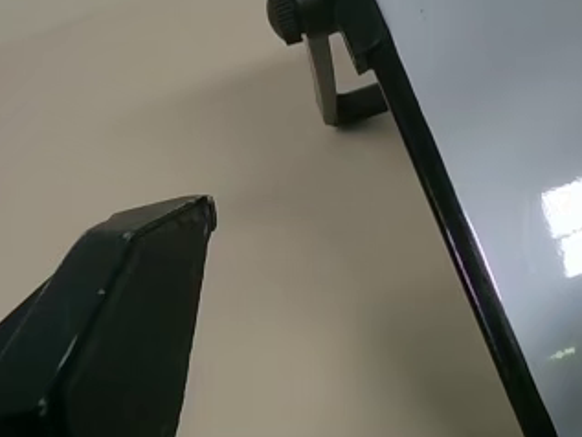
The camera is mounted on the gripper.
What's the range from the camera to pixel (575,325)?
1. 4.6 in
2. 2.2 in
1. 4.6 in
How far away does the small black knob at (289,15) sit from the point where this was shot?
1. 5.6 in
2. 3.8 in
1. 5.6 in
From this vantage point, how far off is pixel (164,316)?
1. 7.0 in
2. 3.4 in
2. 3.4 in
